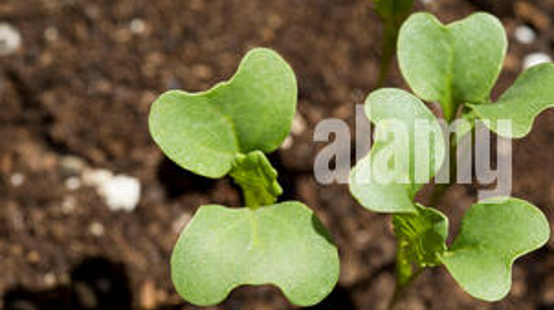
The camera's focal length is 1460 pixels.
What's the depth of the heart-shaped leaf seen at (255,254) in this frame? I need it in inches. 5.3 in
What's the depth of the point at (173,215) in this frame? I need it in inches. 6.6 in
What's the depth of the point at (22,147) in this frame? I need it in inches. 6.6 in
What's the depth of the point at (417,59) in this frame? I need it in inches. 5.5 in
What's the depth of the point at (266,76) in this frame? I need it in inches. 5.3 in
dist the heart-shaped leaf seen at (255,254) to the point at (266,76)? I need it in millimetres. 17 mm
